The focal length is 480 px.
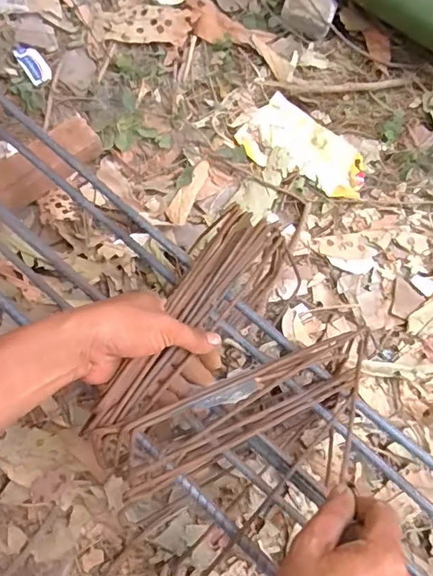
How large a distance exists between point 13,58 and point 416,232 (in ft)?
2.049

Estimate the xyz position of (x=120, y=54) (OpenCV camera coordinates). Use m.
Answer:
(-0.142, -0.345, 0.714)

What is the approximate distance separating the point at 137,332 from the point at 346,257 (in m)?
0.366

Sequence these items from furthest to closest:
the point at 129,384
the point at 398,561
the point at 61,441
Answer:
the point at 61,441 > the point at 129,384 > the point at 398,561

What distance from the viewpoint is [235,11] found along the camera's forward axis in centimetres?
75.0

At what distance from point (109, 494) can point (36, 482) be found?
0.080 metres

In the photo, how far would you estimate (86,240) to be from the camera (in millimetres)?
616

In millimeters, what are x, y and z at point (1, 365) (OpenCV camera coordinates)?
(-150, 54, 333)

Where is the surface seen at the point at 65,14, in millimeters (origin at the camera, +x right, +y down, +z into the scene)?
(-229, -415, 733)

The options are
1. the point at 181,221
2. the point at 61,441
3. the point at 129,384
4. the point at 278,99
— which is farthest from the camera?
the point at 278,99

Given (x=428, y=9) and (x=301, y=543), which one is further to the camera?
(x=428, y=9)

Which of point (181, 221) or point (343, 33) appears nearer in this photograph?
point (181, 221)

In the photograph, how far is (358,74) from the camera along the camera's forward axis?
0.719 meters

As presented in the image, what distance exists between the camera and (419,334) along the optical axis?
2.025ft

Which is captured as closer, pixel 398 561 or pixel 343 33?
pixel 398 561

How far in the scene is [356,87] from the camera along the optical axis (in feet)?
2.334

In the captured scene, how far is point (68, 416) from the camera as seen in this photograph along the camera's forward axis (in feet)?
1.801

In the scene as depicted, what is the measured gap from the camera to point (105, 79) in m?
0.704

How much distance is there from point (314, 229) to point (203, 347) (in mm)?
304

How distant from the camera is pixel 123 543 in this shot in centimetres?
50.8

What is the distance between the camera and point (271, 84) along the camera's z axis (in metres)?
0.716

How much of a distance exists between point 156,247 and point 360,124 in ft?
1.128

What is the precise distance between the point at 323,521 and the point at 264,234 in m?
0.258
